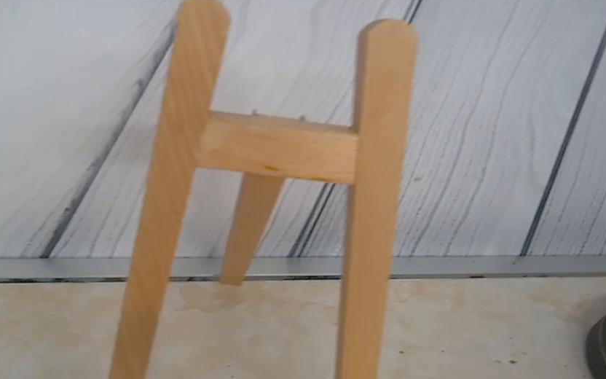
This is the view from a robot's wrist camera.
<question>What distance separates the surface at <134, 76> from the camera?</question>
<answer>Around 0.330 m.</answer>
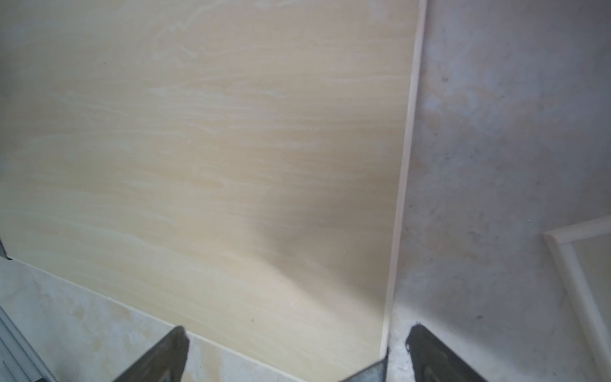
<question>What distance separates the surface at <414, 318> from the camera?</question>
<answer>Around 0.112 m.</answer>
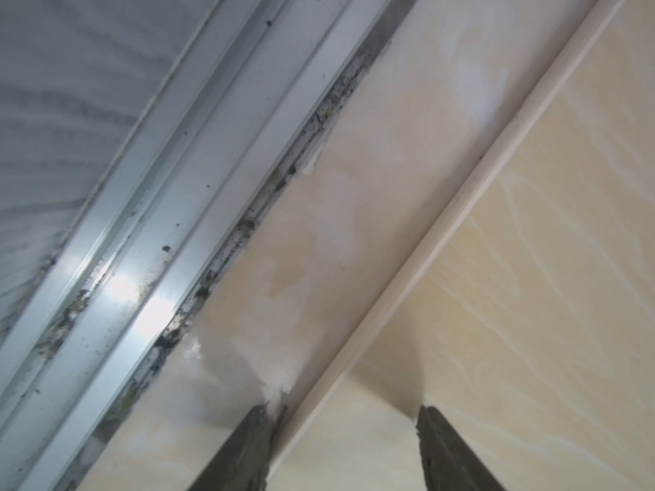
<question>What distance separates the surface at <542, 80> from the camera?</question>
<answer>Around 0.087 m.</answer>
